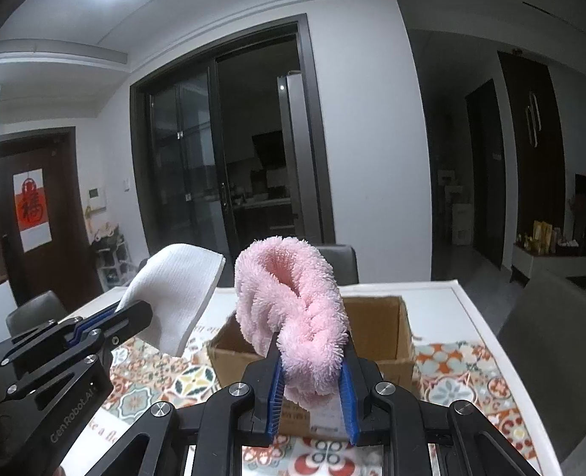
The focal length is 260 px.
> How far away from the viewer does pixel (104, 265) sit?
1.94 m
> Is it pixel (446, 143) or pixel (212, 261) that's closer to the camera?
pixel (212, 261)
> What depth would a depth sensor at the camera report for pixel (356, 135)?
1.37 m
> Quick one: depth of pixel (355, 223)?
1.50 m
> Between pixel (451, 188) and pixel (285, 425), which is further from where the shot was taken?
pixel (451, 188)
